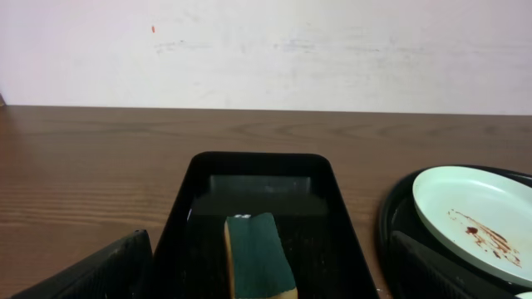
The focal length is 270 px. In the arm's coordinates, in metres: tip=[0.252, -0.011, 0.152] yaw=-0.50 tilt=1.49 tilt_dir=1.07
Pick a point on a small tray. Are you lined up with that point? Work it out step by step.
Small tray: at (248, 187)
Spot straight below the gripper: below the picture
Gap right in the picture ≈ -0.018 m
Gap up in the picture ≈ 0.234 m
Picture right, in the arm's axes = (cos(yaw), sin(yaw)) = (cos(-0.50), sin(-0.50)) = (0.878, -0.479)
Picture up, in the arm's axes = (-sin(yaw), cos(yaw)) = (0.479, 0.878)
Move = gap right * picture right + gap up * picture up = -0.018 * (0.878, -0.479) + 0.234 * (0.479, 0.878) = (0.096, 0.214) m
Goal = tip + move = (0.252, -0.011) + (0.096, 0.214) = (0.348, 0.203) m
Length of the move = sqrt(0.096^2 + 0.214^2) = 0.235 m
Lined up (within 0.02 m)? 0.235 >= 0.02, so no
